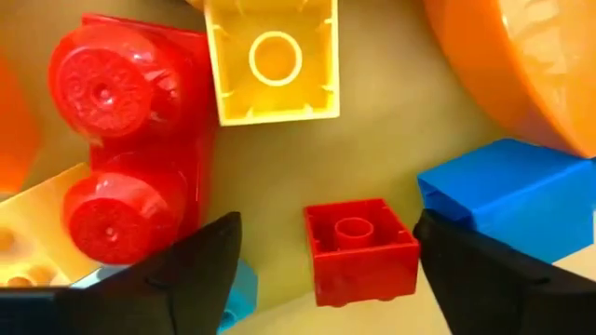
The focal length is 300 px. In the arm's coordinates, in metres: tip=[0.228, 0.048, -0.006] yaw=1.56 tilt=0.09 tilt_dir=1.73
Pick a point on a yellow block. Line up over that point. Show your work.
Yellow block: pixel (42, 260)
Spot straight below the gripper: (328, 222)
Offset right in the image ≈ -0.091 m
Offset up in the image ≈ -0.002 m
Image right, in the arm's axes = (cos(yaw), sin(yaw)) = (cos(1.56), sin(1.56)) = (0.011, 1.000)
Image up, in the arm's axes = (-sin(yaw), cos(yaw)) = (-1.000, 0.011)
Move = offset right · image right + offset up · image up = -0.091 · (0.011, 1.000) + (-0.002) · (-1.000, 0.011) = (0.001, -0.091) m
Target = tip + move = (0.228, 0.048) + (0.001, -0.091) = (0.229, -0.043) m
Distance to move = √(0.001² + (-0.091)²) = 0.091 m
Lined up before moving (within 0.02 m)? 0.091 ≥ 0.02, so no
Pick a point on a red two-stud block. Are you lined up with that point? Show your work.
Red two-stud block: pixel (365, 247)
Spot straight below the gripper: (328, 222)
Offset right in the image ≈ 0.008 m
Offset up in the image ≈ 0.002 m
Image right, in the arm's axes = (cos(yaw), sin(yaw)) = (cos(1.56), sin(1.56)) = (0.011, 1.000)
Image up, in the arm's axes = (-sin(yaw), cos(yaw)) = (-1.000, 0.011)
Move = offset right · image right + offset up · image up = 0.008 · (0.011, 1.000) + 0.002 · (-1.000, 0.011) = (-0.002, 0.008) m
Target = tip + move = (0.228, 0.048) + (-0.002, 0.008) = (0.226, 0.056) m
Distance to move = √((-0.002)² + 0.008²) = 0.008 m
Lined up (within 0.02 m)? 0.008 < 0.02, so yes
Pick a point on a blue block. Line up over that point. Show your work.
Blue block: pixel (512, 191)
Spot straight below the gripper: (328, 222)
Offset right in the image ≈ 0.047 m
Offset up in the image ≈ 0.022 m
Image right, in the arm's axes = (cos(yaw), sin(yaw)) = (cos(1.56), sin(1.56)) = (0.011, 1.000)
Image up, in the arm's axes = (-sin(yaw), cos(yaw)) = (-1.000, 0.011)
Move = offset right · image right + offset up · image up = 0.047 · (0.011, 1.000) + 0.022 · (-1.000, 0.011) = (-0.021, 0.047) m
Target = tip + move = (0.228, 0.048) + (-0.021, 0.047) = (0.207, 0.095) m
Distance to move = √((-0.021)² + 0.047²) = 0.051 m
Lined up before moving (within 0.02 m)? 0.051 ≥ 0.02, so no
